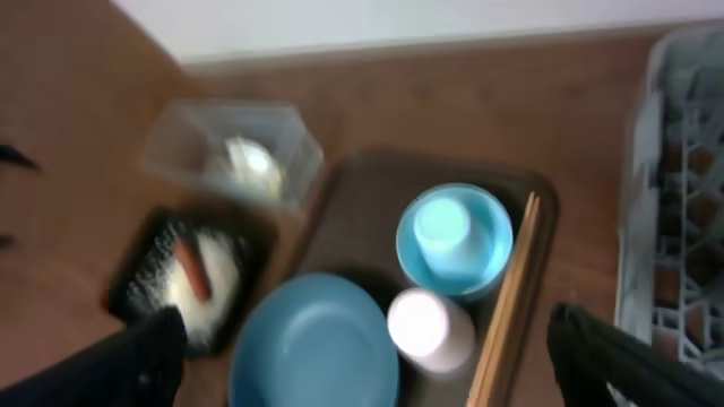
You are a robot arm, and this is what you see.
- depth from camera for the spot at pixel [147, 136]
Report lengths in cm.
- about 86.8 centimetres
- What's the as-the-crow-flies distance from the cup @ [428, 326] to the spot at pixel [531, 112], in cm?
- about 31.2 centimetres
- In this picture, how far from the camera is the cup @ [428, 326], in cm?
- about 31.6 centimetres
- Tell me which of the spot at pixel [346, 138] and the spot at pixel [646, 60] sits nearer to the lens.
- the spot at pixel [646, 60]
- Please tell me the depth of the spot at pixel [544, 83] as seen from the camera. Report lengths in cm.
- about 47.7 centimetres
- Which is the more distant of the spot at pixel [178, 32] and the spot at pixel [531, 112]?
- the spot at pixel [178, 32]
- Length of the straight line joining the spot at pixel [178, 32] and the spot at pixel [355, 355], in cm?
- about 84.0 centimetres
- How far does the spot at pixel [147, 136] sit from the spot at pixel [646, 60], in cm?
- about 95.0 centimetres
